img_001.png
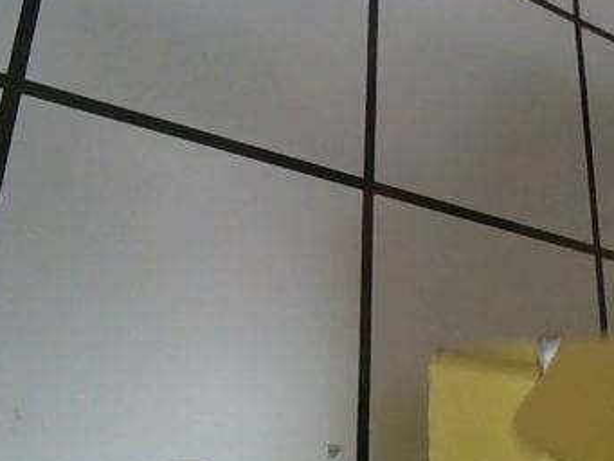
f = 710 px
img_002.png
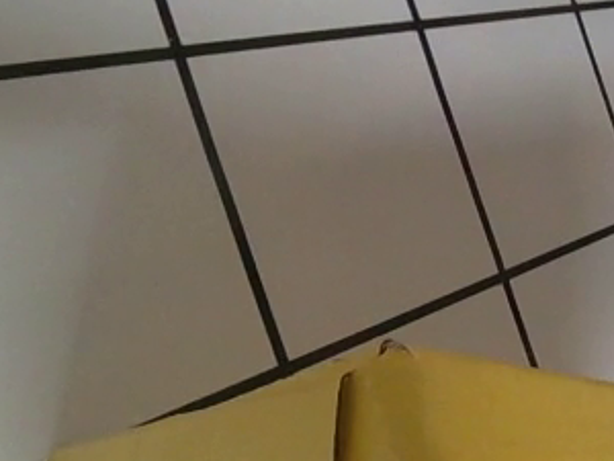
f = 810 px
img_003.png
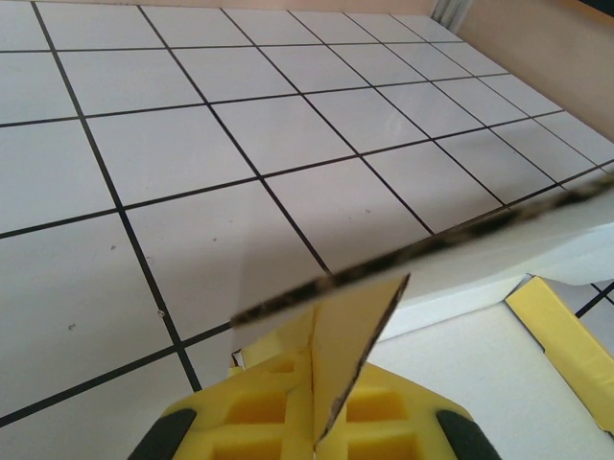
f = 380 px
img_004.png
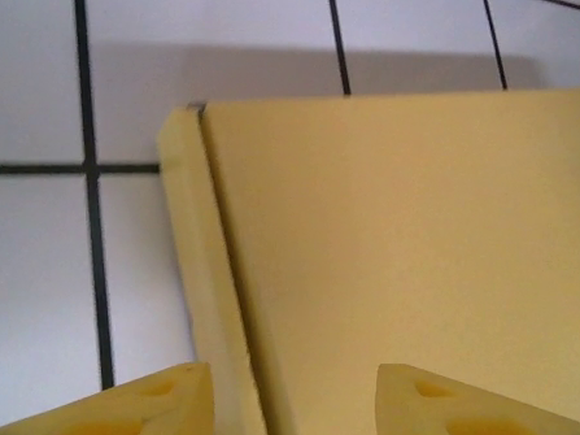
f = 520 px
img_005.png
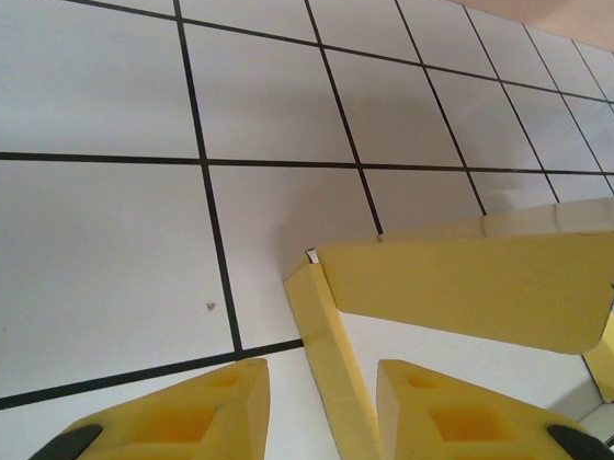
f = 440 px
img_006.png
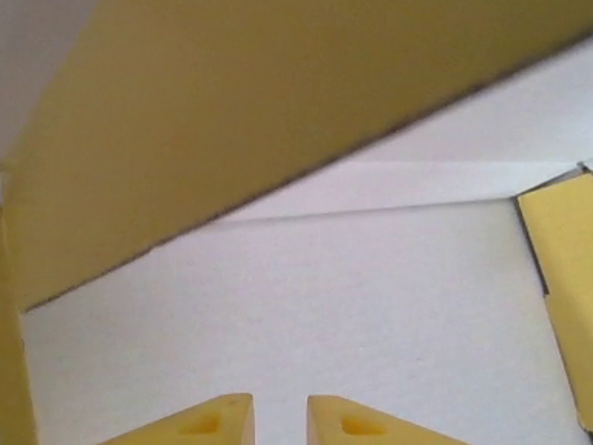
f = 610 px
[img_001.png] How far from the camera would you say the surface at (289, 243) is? ~193 millimeters
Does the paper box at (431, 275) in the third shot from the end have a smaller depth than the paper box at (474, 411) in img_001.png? No
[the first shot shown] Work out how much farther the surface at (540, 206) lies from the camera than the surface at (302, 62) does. ~34 millimeters
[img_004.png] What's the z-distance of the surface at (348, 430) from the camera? ~137 millimeters
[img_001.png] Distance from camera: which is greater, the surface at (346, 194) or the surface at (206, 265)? The surface at (346, 194)
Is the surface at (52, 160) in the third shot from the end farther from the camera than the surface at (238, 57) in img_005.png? No
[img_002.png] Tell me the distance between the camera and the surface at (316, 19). ~279 millimeters
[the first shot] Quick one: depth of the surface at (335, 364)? ~190 millimeters
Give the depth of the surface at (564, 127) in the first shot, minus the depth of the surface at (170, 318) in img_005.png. 79 millimeters
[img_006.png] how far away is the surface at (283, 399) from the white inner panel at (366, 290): ~46 millimeters
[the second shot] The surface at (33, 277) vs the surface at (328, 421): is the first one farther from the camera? Yes
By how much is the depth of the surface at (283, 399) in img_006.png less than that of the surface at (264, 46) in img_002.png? 106 millimeters
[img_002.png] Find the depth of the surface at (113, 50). ~240 millimeters
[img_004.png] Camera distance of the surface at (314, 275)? ~144 millimeters
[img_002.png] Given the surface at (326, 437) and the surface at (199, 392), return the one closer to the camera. The surface at (326, 437)
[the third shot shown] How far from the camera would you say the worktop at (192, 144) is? ~294 millimeters
